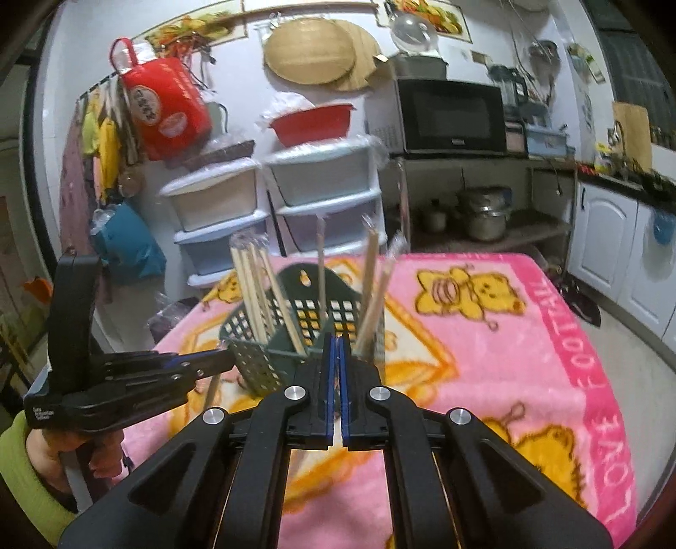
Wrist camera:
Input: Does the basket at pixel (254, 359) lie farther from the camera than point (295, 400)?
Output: yes
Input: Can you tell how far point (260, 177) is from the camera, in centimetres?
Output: 76.2 cm
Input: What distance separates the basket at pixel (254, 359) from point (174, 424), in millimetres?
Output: 179 mm
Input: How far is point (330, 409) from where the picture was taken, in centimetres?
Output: 7.9 cm
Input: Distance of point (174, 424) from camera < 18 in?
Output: yes
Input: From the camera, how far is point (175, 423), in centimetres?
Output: 27.3 cm
